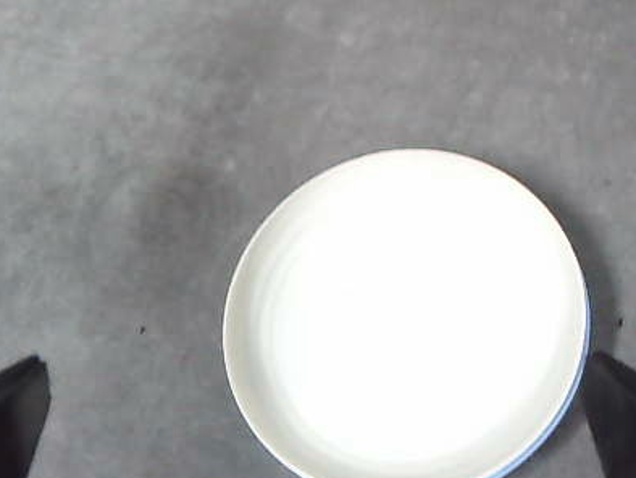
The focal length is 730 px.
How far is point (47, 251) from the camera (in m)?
0.567
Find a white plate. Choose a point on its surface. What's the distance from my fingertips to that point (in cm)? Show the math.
Where the fingertips would meet: at (320, 377), depth ~ 12.3 cm
White plate: at (407, 314), depth ~ 42.5 cm
Forward = object depth - fingertip depth = 42.5 - 12.3 = 30.2 cm
Right of the fingertips ~ 5.3 cm
Down from the fingertips ~ 3.6 cm
Straight-line distance = sqrt(forward**2 + right**2 + down**2) = sqrt(30.2**2 + 5.3**2 + 3.6**2) = 30.9 cm
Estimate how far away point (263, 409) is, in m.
0.418
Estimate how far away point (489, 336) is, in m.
0.403
